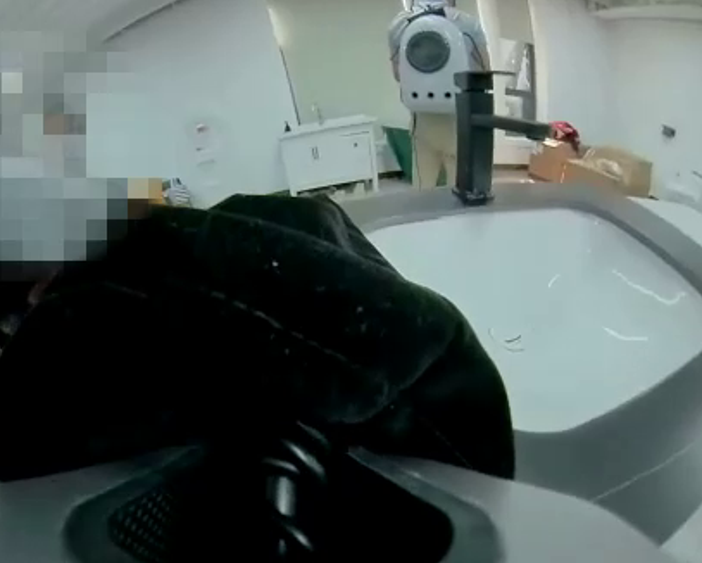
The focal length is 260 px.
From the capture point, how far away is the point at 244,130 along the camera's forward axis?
2779 millimetres

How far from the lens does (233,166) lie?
2.956 meters

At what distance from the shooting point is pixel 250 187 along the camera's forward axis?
313.8 centimetres

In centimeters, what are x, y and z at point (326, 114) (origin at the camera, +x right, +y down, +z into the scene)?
(-19.6, -203.1, 299.5)

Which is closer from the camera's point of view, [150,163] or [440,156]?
[440,156]

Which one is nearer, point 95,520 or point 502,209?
point 95,520

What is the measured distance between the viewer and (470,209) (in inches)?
15.39

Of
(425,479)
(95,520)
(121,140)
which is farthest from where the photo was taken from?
(121,140)

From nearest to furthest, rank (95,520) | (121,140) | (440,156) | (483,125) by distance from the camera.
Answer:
(95,520), (483,125), (440,156), (121,140)

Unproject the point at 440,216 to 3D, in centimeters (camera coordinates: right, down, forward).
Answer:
(12.8, -9.1, 37.9)

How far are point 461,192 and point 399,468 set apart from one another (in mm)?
432

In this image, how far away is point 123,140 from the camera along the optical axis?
234.9 cm

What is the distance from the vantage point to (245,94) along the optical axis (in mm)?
2582

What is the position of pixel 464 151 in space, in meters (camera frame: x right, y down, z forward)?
(0.176, -0.194, 0.384)

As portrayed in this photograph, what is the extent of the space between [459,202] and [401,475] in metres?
0.413

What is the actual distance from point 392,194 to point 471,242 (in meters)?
0.157

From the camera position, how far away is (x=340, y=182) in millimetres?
3009

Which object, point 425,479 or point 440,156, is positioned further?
point 440,156

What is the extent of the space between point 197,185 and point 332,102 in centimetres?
197.0

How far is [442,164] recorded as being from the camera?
4.804 feet

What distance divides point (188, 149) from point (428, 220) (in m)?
3.466

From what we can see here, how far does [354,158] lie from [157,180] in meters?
2.513

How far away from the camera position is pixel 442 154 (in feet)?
4.613
